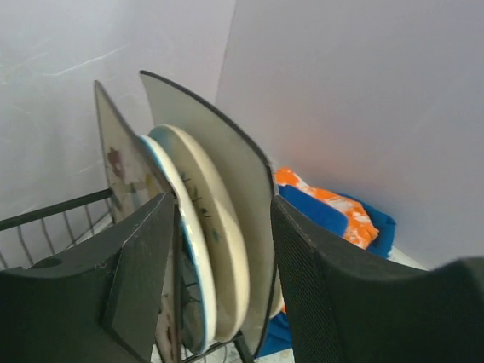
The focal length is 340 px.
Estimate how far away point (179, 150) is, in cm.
27.2
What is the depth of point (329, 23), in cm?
53.3
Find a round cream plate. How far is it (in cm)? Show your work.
Location: (198, 171)
Edges: (177, 127), (241, 324)
Size in pixels = √((241 − 177)² + (324 − 127)²) = 207 px
Physical size ≈ 16.2 cm
Depth = focal length × physical size / size in pixels = 340 × 16.2 / 207 = 26.6 cm
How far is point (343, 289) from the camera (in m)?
0.06
